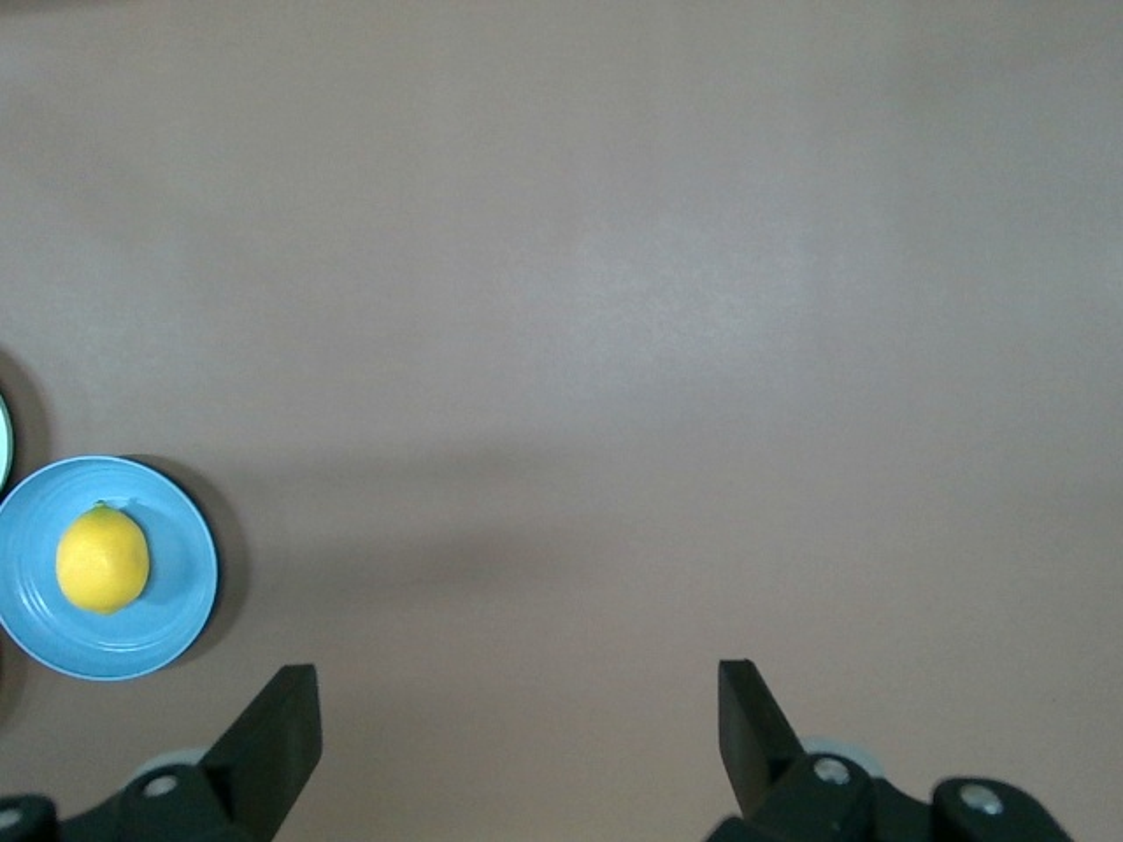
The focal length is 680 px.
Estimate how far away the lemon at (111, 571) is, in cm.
54.0
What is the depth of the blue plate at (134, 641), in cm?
60.1
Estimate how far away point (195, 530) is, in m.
0.586
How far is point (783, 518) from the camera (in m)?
0.606
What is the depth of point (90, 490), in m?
0.590
